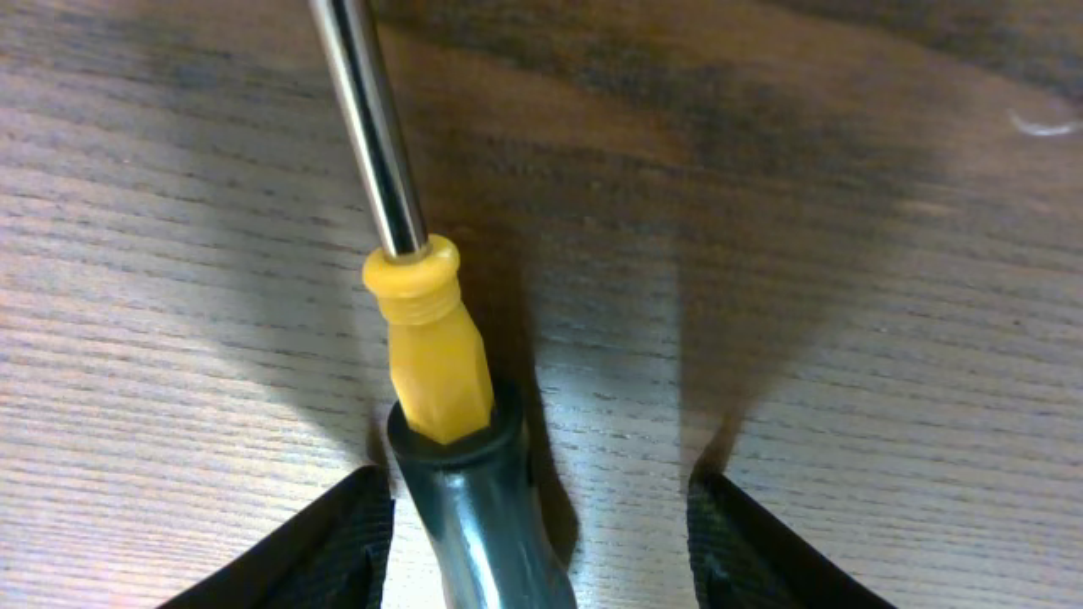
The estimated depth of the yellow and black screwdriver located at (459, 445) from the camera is 7 cm.
